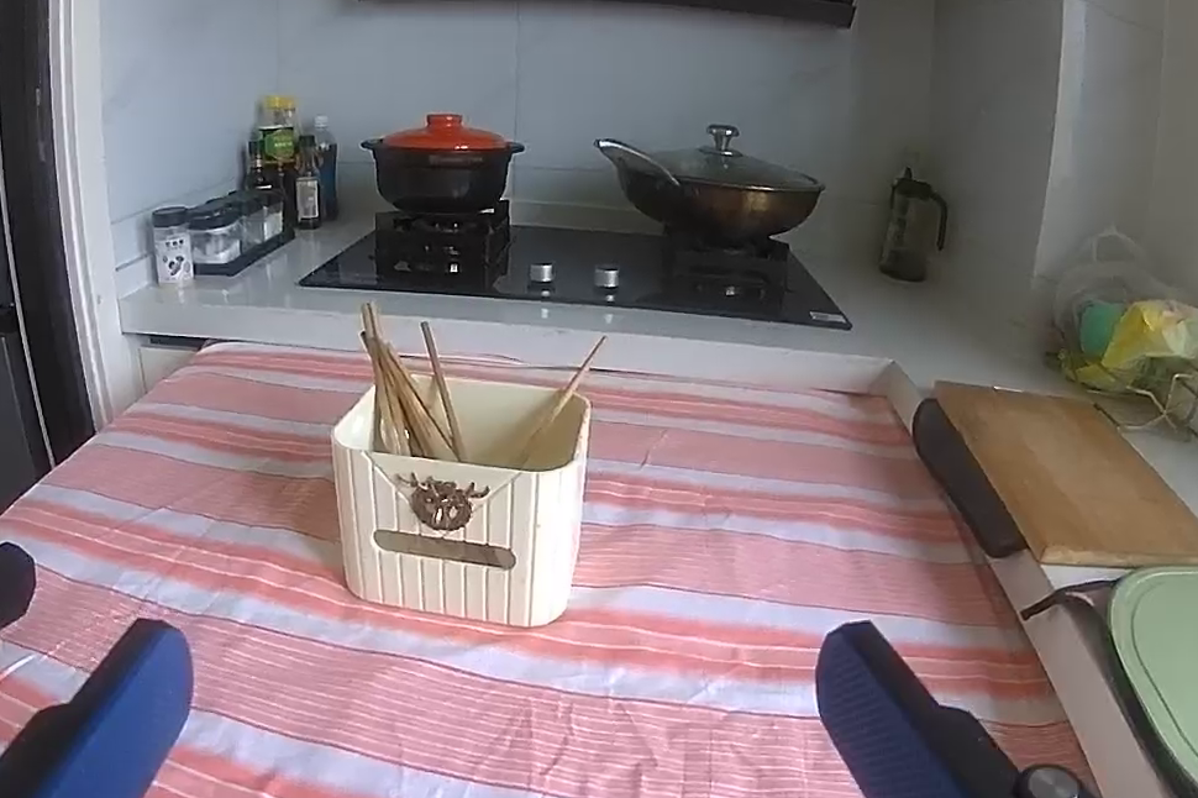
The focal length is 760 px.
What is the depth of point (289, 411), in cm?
79.2
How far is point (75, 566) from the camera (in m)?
0.533
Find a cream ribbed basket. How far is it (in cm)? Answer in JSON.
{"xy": [435, 534], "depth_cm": 49.0}
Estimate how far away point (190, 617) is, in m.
0.499
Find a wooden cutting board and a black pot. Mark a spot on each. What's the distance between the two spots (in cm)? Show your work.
Wooden cutting board: at (1072, 483), depth ~ 52.6 cm
Black pot: at (441, 166), depth ~ 108.1 cm
Gap across the image ~ 72.3 cm
Depth gap = 108.1 - 52.6 = 55.5 cm
Total distance = sqrt(gap across the image**2 + depth gap**2) = sqrt(72.3**2 + 55.5**2) = 91.1 cm
